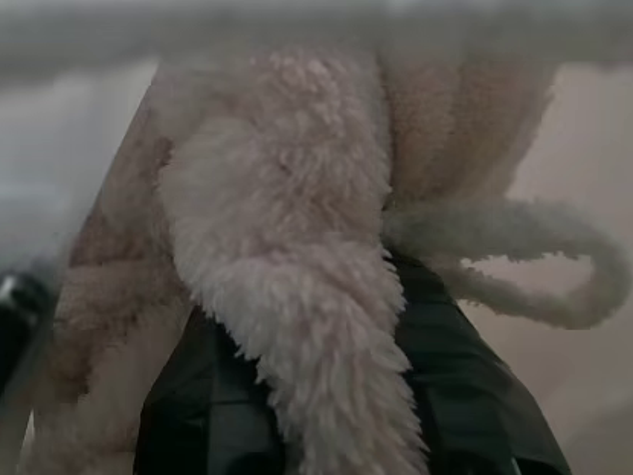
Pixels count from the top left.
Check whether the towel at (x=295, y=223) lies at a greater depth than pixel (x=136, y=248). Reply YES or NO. NO.
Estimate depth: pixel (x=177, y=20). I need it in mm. 87 millimeters, roughly.
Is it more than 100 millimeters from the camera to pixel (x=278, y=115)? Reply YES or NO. NO.
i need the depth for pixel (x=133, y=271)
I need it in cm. About 8.9 centimeters.
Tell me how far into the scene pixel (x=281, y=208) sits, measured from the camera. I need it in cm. Depth: 6.5 centimeters.
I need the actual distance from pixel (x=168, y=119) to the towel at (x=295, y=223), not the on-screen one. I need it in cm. I get 2.9 centimeters.
